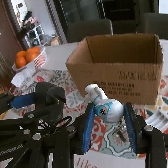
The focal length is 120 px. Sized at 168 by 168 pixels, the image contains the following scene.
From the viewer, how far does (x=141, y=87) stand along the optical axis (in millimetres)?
246

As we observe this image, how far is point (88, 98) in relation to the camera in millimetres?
131

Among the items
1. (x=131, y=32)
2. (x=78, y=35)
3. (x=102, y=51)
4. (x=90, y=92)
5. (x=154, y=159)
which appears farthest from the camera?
(x=131, y=32)

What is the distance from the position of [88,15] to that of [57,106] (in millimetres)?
1680

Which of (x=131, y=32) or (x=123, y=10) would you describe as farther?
(x=123, y=10)

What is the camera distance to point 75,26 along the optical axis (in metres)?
0.78

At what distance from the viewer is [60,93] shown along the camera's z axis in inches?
5.95

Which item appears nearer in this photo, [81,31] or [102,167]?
[102,167]

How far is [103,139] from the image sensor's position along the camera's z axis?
27.1cm

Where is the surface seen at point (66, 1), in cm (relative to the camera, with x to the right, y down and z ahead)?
(-32.6, -121.5, 144.0)

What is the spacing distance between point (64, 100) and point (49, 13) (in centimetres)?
189.4

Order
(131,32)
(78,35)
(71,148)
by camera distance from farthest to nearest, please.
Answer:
(131,32) > (78,35) > (71,148)

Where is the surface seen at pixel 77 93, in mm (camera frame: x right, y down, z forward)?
(-23, 35, 418)

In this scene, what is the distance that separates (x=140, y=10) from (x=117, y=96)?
1483 millimetres

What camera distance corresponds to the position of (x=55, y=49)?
0.81 metres

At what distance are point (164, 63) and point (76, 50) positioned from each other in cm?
34.1

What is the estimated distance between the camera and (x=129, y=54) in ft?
1.14

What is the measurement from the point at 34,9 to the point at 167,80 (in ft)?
7.16

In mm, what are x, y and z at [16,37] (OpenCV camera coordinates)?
(-1317, -814, 1810)

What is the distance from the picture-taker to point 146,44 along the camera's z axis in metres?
0.30

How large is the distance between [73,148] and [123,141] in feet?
0.74

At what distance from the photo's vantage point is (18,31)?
1.70m

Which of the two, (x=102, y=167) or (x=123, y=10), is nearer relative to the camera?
(x=102, y=167)
